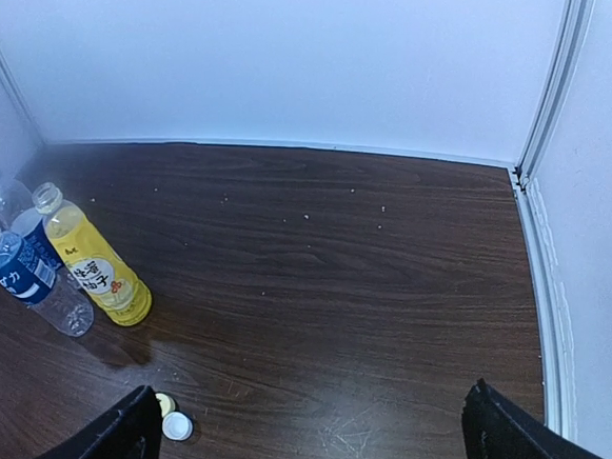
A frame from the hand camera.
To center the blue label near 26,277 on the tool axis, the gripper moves 31.4 cm left and 9.3 cm down.
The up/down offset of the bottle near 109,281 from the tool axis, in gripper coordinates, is 11.6 cm down.
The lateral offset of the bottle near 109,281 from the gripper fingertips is 22.5 cm left.
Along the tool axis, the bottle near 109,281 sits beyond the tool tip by 23.5 cm.
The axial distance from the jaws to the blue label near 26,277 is 19.5 cm.
